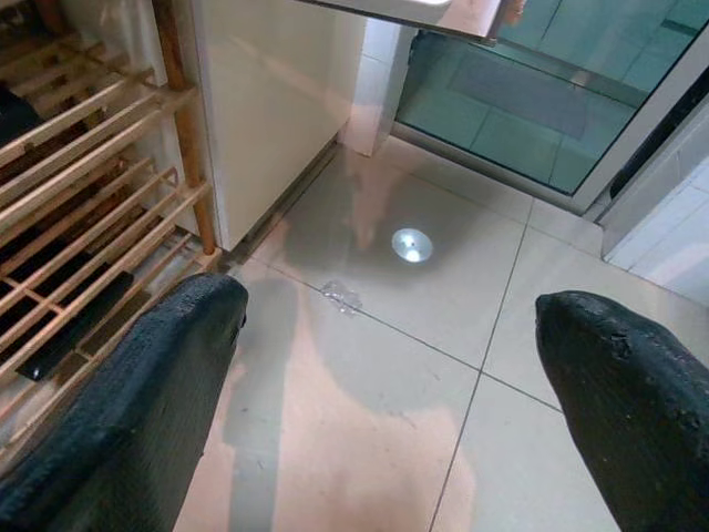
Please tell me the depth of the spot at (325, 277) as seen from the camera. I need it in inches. About 38.7 in.
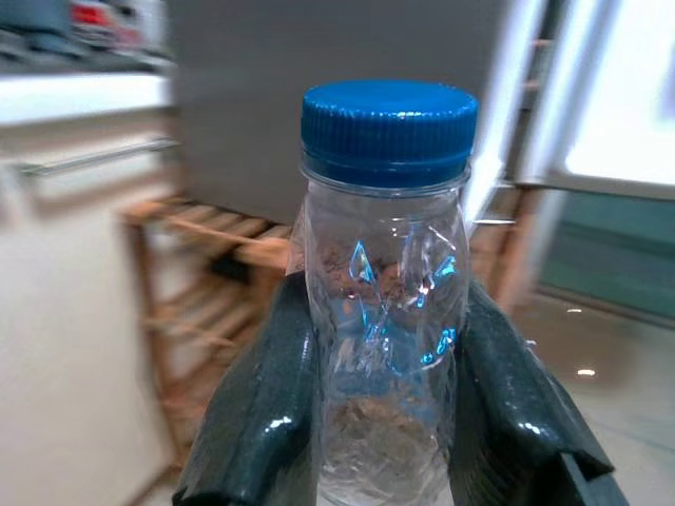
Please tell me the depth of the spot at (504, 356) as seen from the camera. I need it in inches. About 2.6 in.
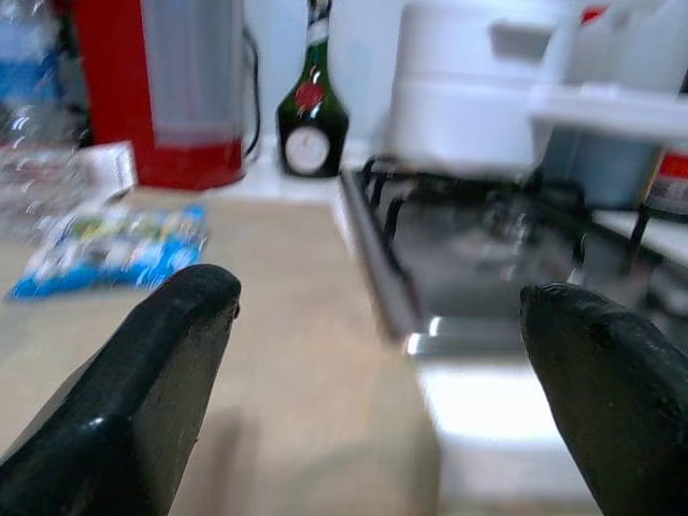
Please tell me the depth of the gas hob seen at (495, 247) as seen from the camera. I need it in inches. About 13.9 in.
